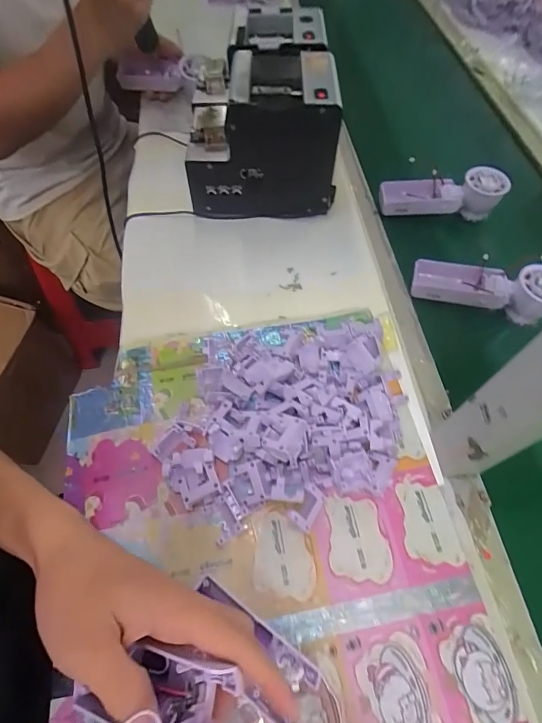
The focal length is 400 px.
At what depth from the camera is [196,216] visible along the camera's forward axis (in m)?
0.548

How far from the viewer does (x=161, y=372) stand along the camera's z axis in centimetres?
42.1

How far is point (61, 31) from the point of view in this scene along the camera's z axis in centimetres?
53.2

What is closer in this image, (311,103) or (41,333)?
(311,103)

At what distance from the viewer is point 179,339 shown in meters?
0.442

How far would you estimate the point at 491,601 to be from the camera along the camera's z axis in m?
0.324

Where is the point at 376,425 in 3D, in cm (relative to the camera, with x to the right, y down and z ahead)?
(9.6, 5.8, 36.0)

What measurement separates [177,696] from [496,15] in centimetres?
125.7

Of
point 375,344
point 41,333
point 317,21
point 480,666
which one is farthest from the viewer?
point 41,333

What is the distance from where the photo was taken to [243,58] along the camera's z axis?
478mm

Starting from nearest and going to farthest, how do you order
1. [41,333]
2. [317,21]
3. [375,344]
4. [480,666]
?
[480,666] < [375,344] < [317,21] < [41,333]

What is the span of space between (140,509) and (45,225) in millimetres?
697

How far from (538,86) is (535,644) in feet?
2.930

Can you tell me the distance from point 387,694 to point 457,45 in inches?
43.04

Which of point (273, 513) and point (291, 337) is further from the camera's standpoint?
point (291, 337)

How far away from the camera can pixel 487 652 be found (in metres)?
0.304

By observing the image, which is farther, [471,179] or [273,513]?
[471,179]

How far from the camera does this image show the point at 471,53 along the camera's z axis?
32.01 inches

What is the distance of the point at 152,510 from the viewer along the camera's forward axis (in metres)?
0.354

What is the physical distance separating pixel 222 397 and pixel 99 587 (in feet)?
0.653

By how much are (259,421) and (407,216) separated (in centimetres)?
39.7

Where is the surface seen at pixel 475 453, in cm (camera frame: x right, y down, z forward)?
(16.4, 7.4, 31.8)

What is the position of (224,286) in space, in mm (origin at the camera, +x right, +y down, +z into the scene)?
(-75, -120, 638)
